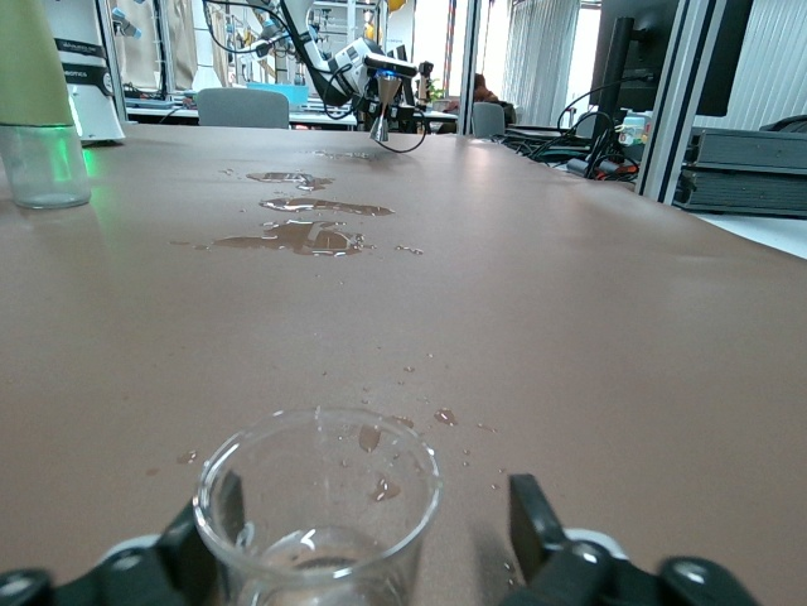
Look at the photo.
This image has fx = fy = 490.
Which of the cup at (315, 501) or the puddle at (320, 239) would a wiper moving downward from the image's top border reach sooner?
Answer:
The puddle
A scanner reads this picture one horizontal line at a time, beginning with the top line. Which of the puddle at (320, 239) or the cup at (315, 501) does it reach first?
Answer:
The puddle
